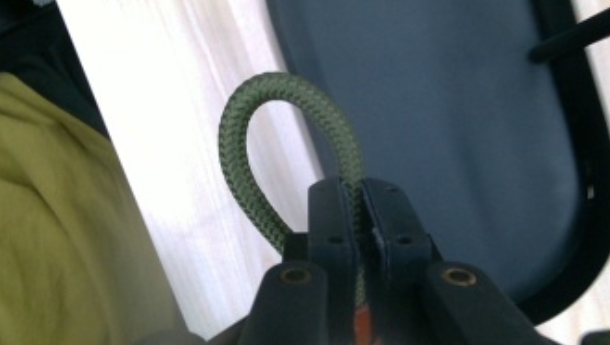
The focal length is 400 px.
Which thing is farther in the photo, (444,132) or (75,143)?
(75,143)

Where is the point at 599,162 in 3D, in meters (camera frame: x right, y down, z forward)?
(0.169, -0.006, 0.224)

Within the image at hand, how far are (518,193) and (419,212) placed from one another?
0.06 m

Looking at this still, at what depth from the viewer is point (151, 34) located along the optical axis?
0.27 metres

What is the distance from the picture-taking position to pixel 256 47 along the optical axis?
259mm

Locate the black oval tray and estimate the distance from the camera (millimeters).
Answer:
[444, 102], 248 millimeters

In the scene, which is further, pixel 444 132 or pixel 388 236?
pixel 444 132

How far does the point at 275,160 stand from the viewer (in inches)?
10.43

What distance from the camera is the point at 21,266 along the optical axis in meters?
0.30

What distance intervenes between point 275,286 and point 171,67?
9.11 inches

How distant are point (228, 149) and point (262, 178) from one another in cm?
16.5

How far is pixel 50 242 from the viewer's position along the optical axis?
0.31 metres

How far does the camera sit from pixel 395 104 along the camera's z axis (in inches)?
9.89

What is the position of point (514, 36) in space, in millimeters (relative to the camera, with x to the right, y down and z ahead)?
(126, -81, 239)

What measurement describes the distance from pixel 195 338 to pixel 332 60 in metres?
0.22

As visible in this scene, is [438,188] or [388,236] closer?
[388,236]

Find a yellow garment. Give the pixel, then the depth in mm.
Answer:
(26, 243), 303 mm

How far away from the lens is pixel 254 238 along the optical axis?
0.27 metres

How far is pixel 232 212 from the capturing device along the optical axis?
270 mm
